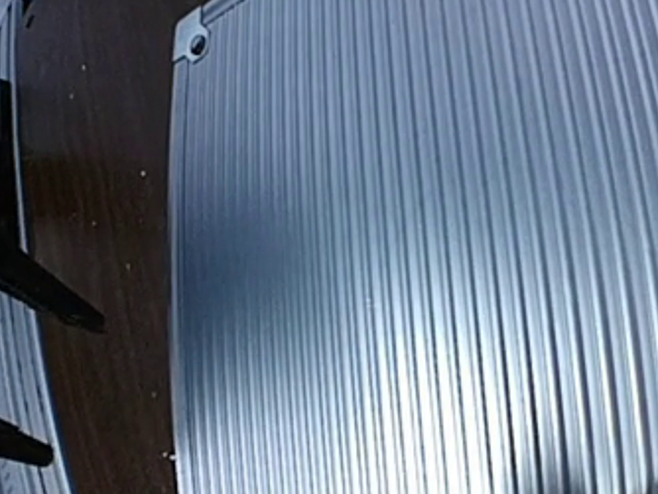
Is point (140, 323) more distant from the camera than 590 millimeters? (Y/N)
N

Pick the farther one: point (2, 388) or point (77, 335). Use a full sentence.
In terms of distance to the camera, between point (2, 388) and point (77, 335) the larger belongs to point (2, 388).

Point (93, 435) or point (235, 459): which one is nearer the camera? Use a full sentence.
Looking at point (93, 435) and point (235, 459), what sits nearer the lens is point (235, 459).

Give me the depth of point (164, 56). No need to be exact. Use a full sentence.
Point (164, 56) has a depth from the camera of 342 millimeters.

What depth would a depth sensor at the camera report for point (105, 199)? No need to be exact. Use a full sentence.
Along the camera's viewing axis, point (105, 199) is 370 millimeters out.

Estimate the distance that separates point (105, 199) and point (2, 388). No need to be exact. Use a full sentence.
The 3D distance between point (105, 199) and point (2, 388) comes to 215 millimeters.

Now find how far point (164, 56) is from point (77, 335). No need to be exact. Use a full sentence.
Measured in 3D, the distance from point (77, 335) to point (164, 56) is 170 millimeters.

